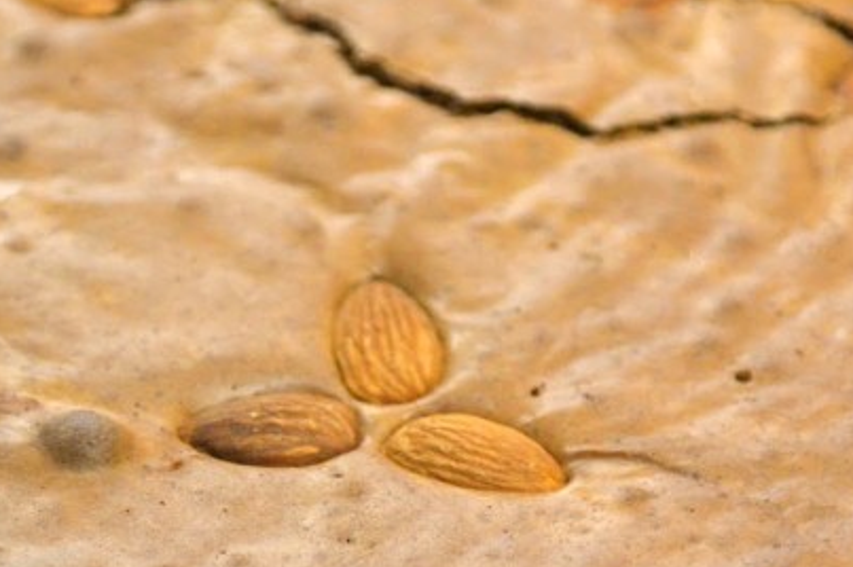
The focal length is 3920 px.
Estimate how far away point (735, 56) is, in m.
0.542
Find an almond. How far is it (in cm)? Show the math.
Position in the image: (475, 455)
Opposite edges: (386, 439), (561, 472)
Apparent span = √((561 - 386)² + (472 - 439)²) = 178 px
True span ≈ 2.2 cm
Depth = focal length × true span / apparent span = 3920 × 2.2 / 178 = 48.4 cm
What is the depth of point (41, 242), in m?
0.510
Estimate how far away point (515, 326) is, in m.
0.500
